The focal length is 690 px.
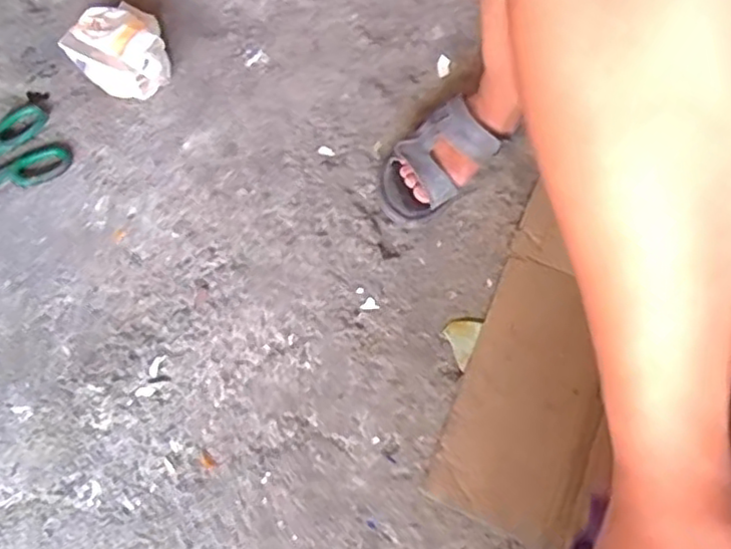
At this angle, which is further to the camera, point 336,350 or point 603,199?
point 336,350

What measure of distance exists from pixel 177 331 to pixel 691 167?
2.317 feet

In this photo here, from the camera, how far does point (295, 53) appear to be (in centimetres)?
100.2

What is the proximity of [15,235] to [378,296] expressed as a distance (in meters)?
0.489

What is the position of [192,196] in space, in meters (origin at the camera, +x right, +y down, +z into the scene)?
(-0.234, -0.105, 0.912)

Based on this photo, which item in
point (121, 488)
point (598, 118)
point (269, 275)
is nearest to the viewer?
point (598, 118)

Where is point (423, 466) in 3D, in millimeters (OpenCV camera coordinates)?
(65, 221, 830)

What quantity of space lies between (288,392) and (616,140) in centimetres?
64.8

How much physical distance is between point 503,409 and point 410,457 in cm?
12.7

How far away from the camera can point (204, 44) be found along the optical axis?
0.986m

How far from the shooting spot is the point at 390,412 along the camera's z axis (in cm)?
84.9

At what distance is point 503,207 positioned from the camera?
96.0 centimetres

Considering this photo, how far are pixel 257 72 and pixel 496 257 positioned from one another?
16.92 inches

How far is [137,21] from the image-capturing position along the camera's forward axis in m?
0.933

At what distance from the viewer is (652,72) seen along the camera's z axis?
9.80 inches

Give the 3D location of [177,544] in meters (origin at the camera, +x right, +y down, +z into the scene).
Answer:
(-0.212, 0.304, 0.785)

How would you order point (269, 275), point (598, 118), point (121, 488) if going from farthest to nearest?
point (269, 275) > point (121, 488) > point (598, 118)

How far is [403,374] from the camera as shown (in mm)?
863

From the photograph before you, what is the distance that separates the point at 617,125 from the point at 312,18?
0.850 meters

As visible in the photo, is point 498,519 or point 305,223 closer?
point 498,519

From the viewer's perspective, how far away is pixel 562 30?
257 millimetres

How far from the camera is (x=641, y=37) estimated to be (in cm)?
24.6

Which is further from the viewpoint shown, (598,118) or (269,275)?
(269,275)
